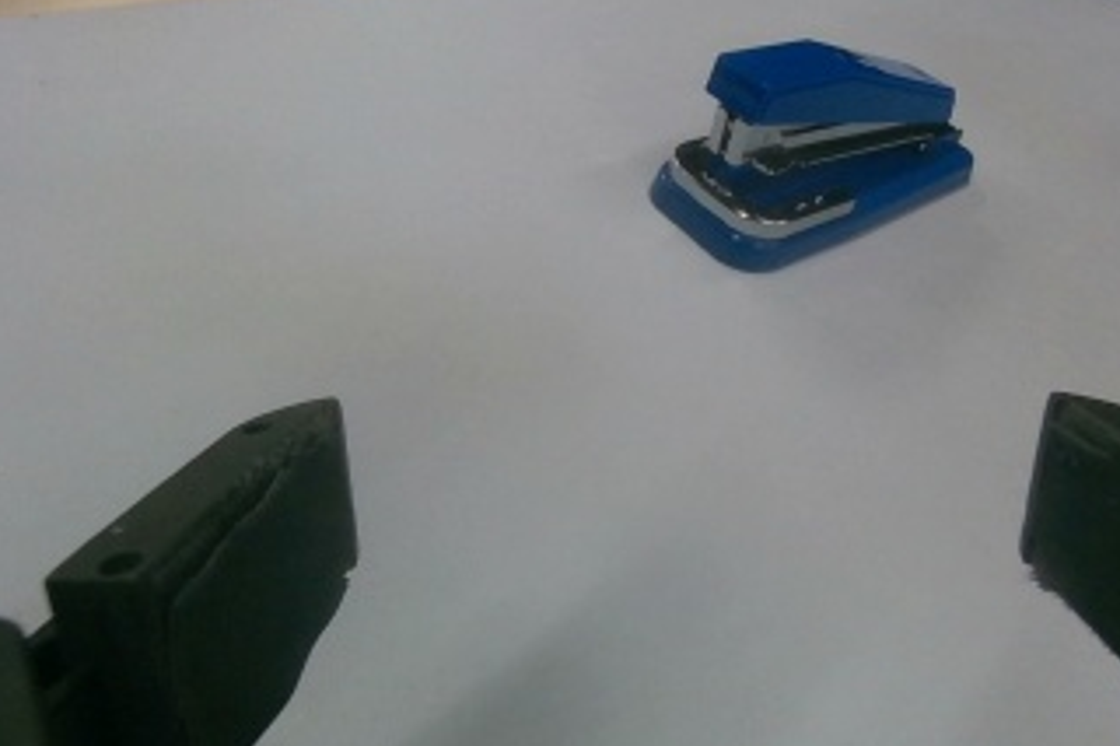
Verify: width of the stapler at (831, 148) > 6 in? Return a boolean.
False
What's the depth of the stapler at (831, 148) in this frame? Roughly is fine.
Somewhere near 0.26 m.
